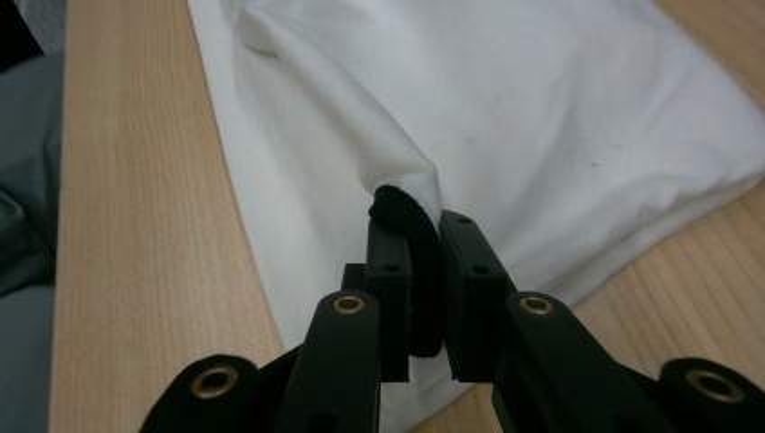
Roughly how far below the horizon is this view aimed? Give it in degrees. 64
